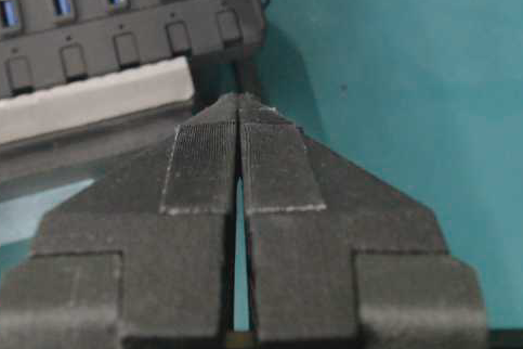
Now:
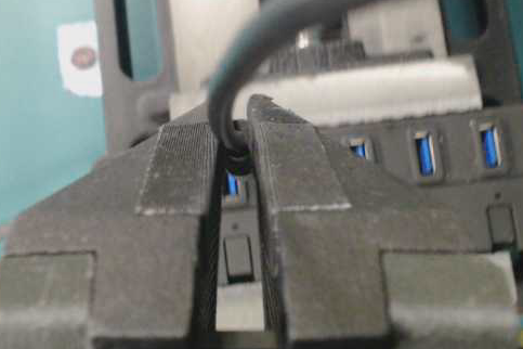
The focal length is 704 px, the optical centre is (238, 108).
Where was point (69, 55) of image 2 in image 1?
out of view
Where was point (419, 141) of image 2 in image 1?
out of view
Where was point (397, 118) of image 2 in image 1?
out of view
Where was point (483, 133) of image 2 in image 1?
out of view
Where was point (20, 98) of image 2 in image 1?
out of view
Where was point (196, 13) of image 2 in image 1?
out of view
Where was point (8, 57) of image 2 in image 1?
out of view
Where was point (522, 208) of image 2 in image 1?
[193, 22]
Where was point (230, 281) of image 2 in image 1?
out of view
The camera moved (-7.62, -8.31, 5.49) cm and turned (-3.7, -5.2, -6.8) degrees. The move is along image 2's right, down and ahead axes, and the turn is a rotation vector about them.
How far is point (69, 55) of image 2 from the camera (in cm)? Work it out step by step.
Same point in image 1: out of view, so can't triangulate
Depth: about 28.9 cm
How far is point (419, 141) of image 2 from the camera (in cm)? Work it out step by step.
Same point in image 1: out of view, so can't triangulate
Depth: about 22.4 cm
